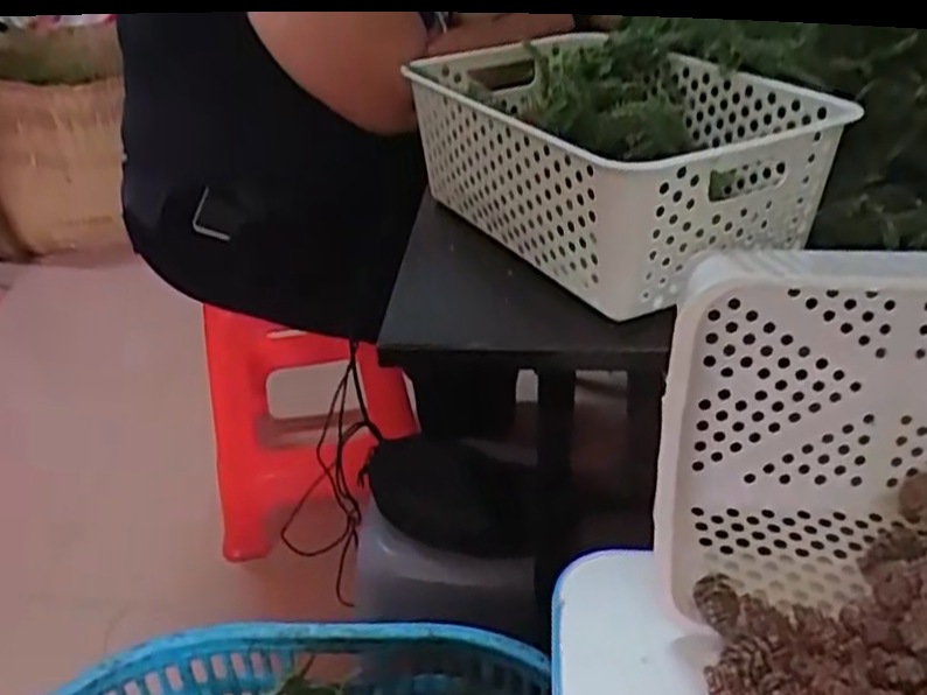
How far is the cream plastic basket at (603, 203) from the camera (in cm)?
63.7
